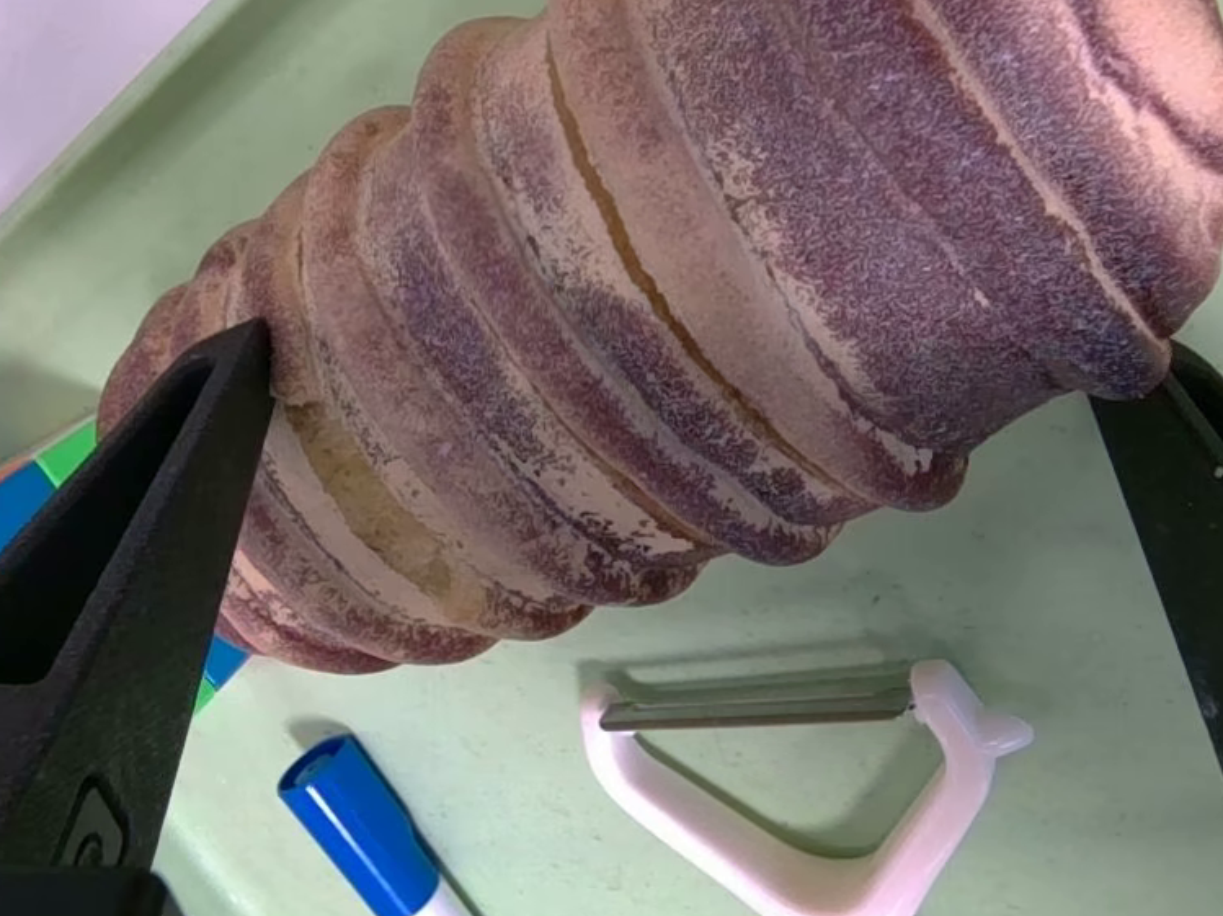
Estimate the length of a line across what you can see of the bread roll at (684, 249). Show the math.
Physical span ≈ 5.3 cm
Endpoints: (543, 8), (844, 522)
Span in pixels = √((844 − 543)² + (522 − 8)²) = 596 px
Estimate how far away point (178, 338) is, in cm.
12.7
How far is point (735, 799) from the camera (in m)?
0.18
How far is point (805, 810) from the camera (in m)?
0.18
